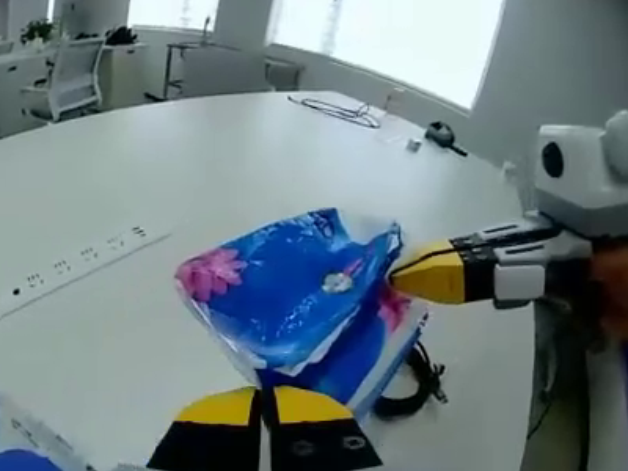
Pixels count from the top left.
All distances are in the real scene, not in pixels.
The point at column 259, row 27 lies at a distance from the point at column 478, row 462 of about 303.3 cm.
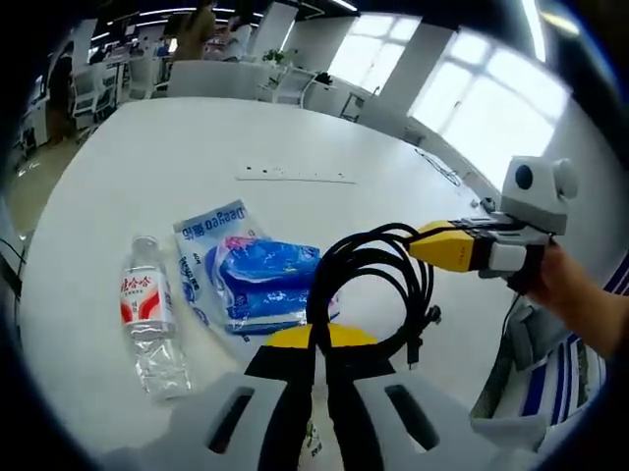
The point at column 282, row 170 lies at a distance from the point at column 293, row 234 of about 17.9 cm.
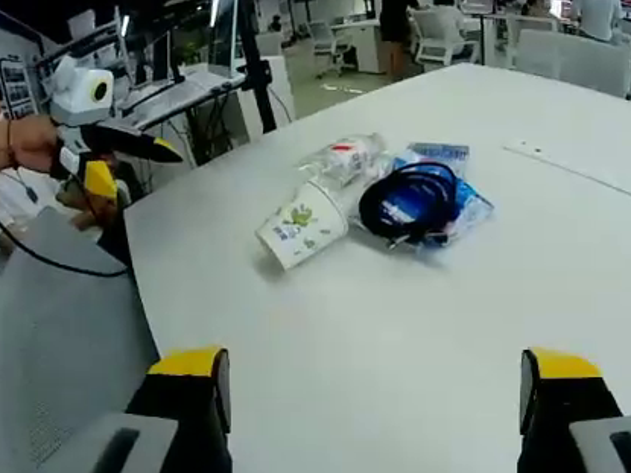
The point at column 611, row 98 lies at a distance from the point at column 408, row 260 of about 89.2 cm.
